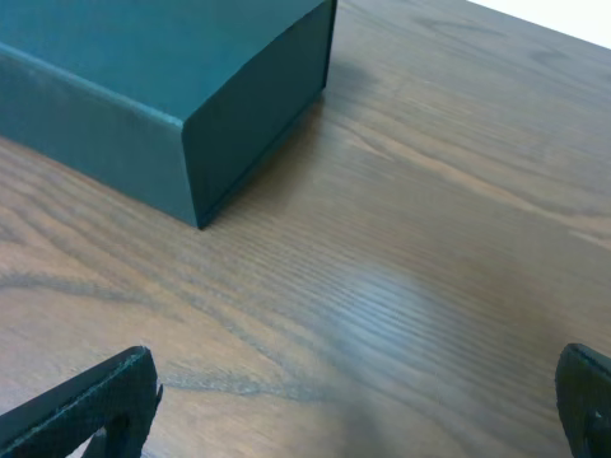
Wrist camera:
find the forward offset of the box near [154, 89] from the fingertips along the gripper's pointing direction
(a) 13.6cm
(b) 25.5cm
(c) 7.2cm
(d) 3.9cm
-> a
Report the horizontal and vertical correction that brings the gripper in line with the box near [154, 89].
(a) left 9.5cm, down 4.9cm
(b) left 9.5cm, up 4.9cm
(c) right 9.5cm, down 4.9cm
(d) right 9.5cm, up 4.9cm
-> b
